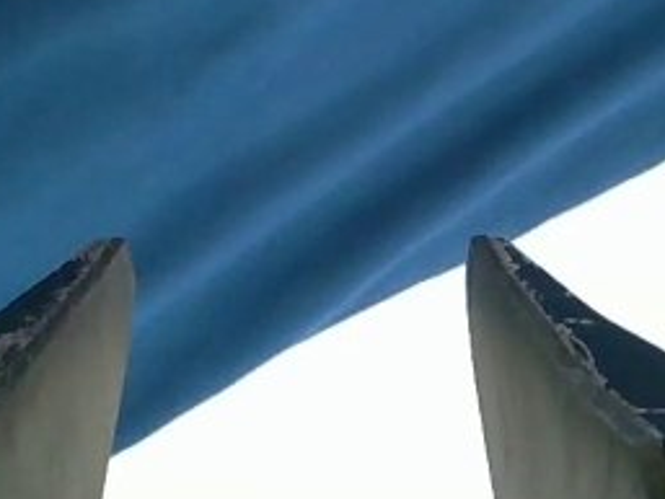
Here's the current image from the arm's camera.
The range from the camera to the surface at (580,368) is 0.10m.
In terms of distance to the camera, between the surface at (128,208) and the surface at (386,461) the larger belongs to the surface at (386,461).
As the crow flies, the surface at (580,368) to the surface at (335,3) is 0.13m.
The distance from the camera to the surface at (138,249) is 0.22m.
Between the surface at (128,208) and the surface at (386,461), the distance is 0.12m.
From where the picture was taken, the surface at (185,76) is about 0.20m away.
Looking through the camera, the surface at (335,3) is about 0.21m away.
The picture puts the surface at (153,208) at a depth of 0.21m.
